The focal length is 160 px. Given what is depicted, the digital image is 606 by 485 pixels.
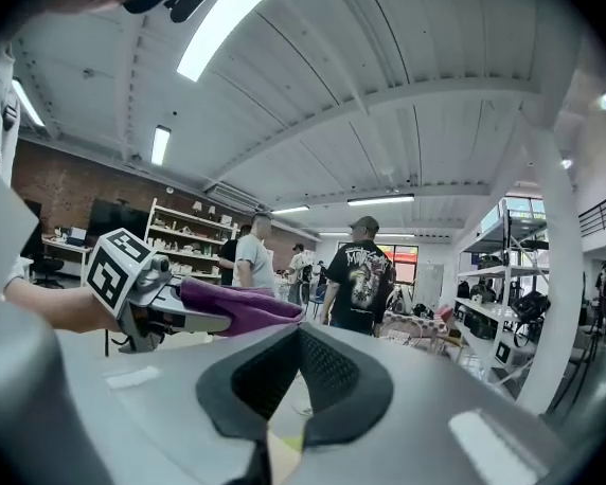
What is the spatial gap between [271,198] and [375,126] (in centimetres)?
322.2

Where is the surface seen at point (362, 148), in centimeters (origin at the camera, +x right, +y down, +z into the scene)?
(84.1, -131.7, 200.1)

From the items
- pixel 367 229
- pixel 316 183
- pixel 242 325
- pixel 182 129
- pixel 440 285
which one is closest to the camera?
pixel 242 325

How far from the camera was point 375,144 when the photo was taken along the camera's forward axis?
6.113 feet

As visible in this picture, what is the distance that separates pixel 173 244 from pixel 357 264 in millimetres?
3798

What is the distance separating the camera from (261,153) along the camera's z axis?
2.105 meters

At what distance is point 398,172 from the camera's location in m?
2.285

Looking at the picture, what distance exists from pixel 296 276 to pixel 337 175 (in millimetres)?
2167

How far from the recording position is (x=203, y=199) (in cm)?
383.1

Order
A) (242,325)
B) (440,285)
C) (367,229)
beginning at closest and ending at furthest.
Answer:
(242,325) < (367,229) < (440,285)

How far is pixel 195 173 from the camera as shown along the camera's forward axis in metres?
3.069

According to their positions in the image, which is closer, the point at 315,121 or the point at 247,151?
the point at 315,121

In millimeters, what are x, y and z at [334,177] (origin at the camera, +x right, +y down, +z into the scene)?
(588, -1224, 2870)

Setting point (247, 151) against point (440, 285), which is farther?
point (440, 285)

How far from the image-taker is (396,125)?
1452mm

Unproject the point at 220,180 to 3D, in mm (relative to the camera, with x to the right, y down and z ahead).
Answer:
(-1749, -1334, 3087)

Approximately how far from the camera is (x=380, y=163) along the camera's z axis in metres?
2.226

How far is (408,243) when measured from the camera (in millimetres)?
5395

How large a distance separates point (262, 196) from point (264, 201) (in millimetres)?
412

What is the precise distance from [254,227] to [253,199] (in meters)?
2.891

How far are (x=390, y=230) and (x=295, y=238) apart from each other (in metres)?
3.285

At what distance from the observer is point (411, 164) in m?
2.026
